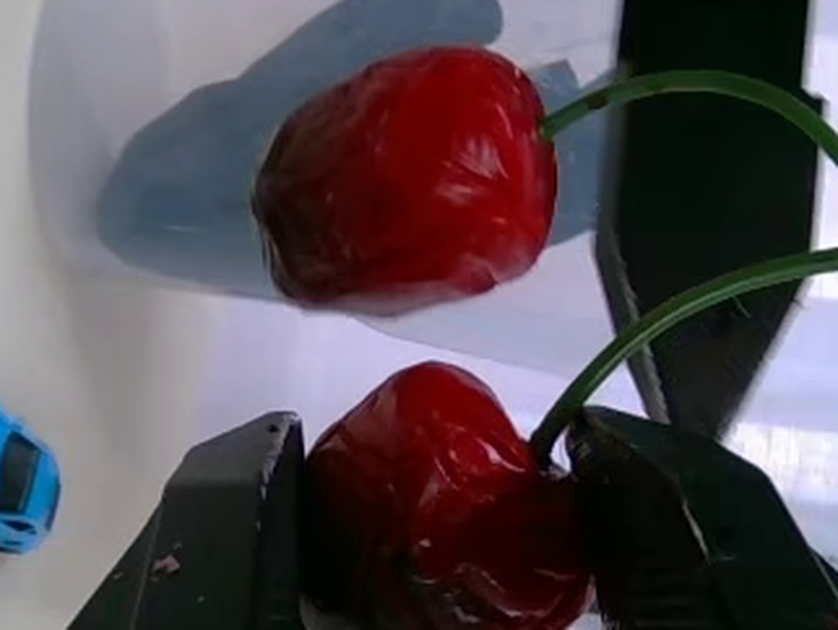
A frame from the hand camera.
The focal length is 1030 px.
Width across the red cherry located at (407, 183), please. Measure in centimeters.
=> 3.1 centimeters.
